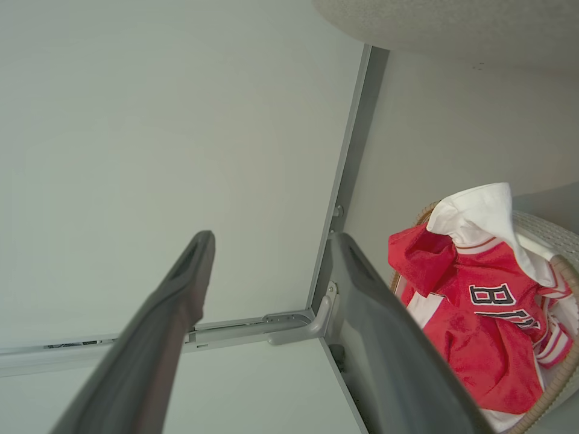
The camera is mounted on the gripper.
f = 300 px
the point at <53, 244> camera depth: 0.666 m
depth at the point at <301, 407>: 0.753 m
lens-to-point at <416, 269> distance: 0.417 m
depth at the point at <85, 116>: 0.571 m
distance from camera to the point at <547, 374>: 0.337 m
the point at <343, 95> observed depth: 0.712 m
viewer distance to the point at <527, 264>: 0.302 m
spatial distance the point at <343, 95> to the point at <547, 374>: 0.613 m
